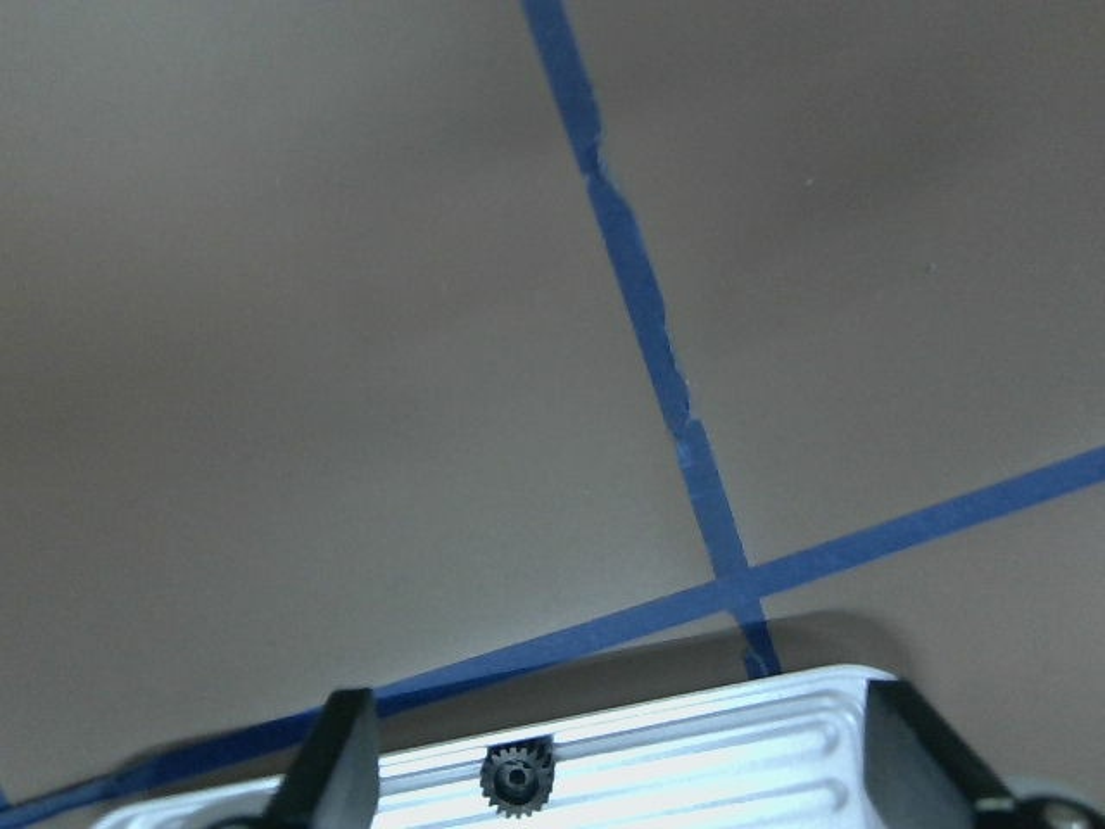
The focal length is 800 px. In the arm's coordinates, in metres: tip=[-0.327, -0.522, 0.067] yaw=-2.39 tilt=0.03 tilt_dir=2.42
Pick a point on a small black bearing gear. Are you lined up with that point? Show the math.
Small black bearing gear: pixel (515, 776)
Where the gripper would land: (596, 575)
Error right in the picture ≈ -0.026 m
Error up in the picture ≈ -0.057 m
Picture right, in the arm's axes = (cos(yaw), sin(yaw)) = (cos(-2.39), sin(-2.39)) = (-0.731, -0.683)
Picture up, in the arm's axes = (-sin(yaw), cos(yaw)) = (0.683, -0.731)
Move = error right · picture right + error up · picture up = -0.026 · (-0.731, -0.683) + (-0.057) · (0.683, -0.731) = (-0.020, 0.059) m
New position = tip + move = (-0.327, -0.522) + (-0.020, 0.059) = (-0.347, -0.463) m
Length of the move = √((-0.020)² + 0.059²) = 0.062 m
Lined up (within 0.02 m)? 0.062 ≥ 0.02, so no
